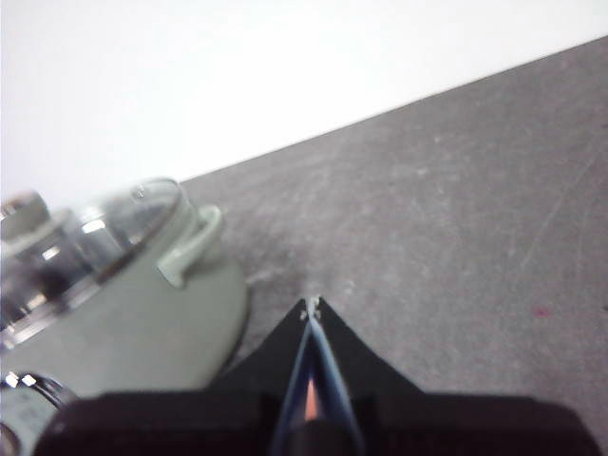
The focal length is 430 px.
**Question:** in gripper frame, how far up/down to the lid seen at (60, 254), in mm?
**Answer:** 81mm down

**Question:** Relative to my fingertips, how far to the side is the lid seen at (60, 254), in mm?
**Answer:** 212mm left

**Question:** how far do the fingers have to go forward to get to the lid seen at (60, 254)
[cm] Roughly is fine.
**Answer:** approx. 22cm

